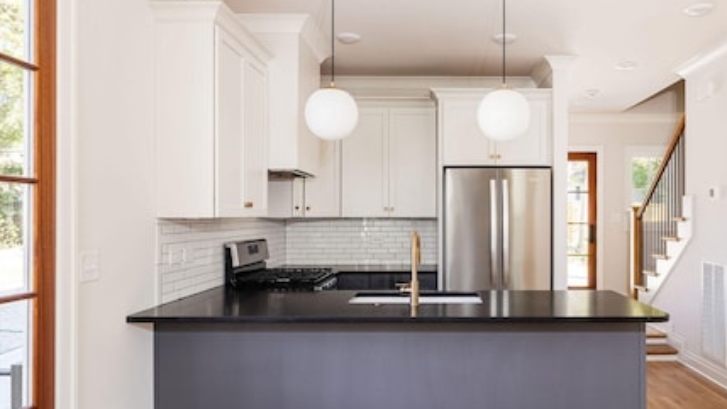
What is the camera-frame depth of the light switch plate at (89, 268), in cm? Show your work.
Opposite edges: (89, 249), (89, 283)
True span parallel to the image plane ≈ 13.9 cm
Span in the image = 283 - 249 = 34 px
Focal length ≈ 610 px
Depth = focal length · true span / span in the image = 610 · 13.9 / 34 = 249.4 cm
